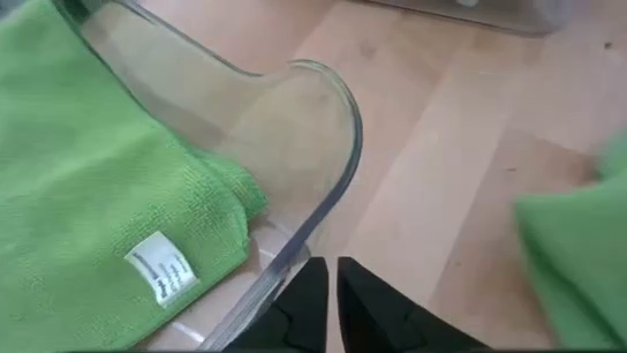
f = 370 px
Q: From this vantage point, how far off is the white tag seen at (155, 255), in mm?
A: 169 mm
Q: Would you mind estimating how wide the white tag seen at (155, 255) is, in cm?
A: 1.9 cm
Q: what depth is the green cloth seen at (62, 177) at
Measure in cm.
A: 18.0 cm
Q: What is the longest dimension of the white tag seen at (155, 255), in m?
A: 0.030 m
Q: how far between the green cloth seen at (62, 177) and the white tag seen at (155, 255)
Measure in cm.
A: 6.3 cm
